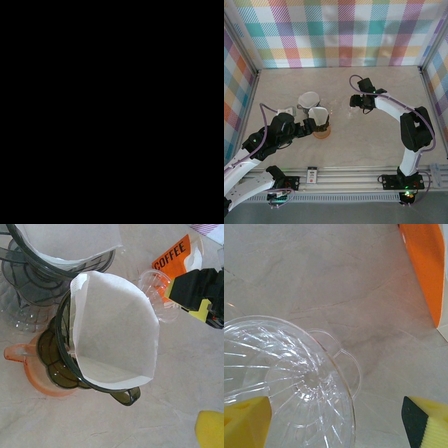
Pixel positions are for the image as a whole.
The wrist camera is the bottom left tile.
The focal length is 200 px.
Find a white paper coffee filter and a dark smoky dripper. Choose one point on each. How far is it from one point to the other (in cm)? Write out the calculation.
White paper coffee filter: at (117, 333), depth ≈ 21.5 cm
Dark smoky dripper: at (54, 358), depth ≈ 22.6 cm
Difference across the image ≈ 7.6 cm
Depth difference = 22.6 - 21.5 = 1.1 cm
Distance = √(difference across the image² + depth difference²) = √(7.6² + 1.1²) = 7.7 cm
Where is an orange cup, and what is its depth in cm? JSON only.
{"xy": [36, 376], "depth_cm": 28.6}
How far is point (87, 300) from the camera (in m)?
0.186
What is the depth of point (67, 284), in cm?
24.8
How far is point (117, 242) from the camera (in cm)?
19.0
